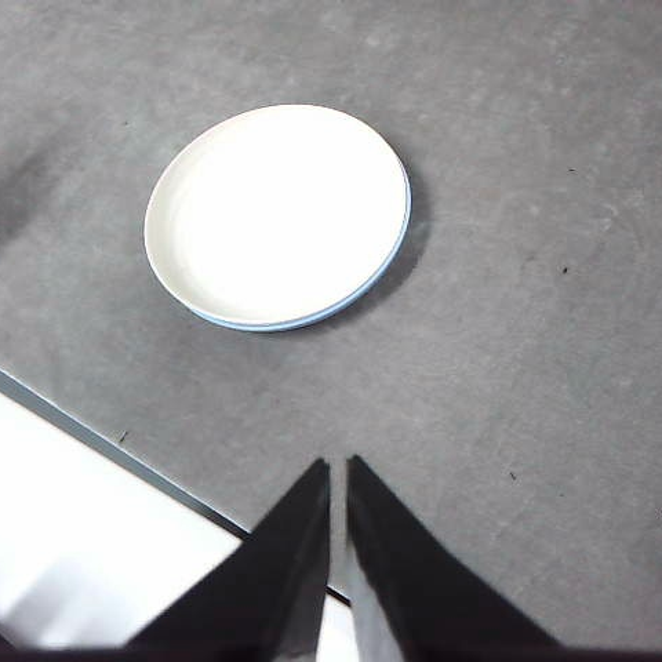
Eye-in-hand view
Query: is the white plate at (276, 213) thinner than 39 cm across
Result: Yes
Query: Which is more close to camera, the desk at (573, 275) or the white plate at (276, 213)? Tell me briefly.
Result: Looks like the desk.
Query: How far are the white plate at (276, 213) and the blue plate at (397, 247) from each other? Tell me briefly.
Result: About 11.2 cm.
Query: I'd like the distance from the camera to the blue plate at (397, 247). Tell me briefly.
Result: Maybe 43.8 cm.
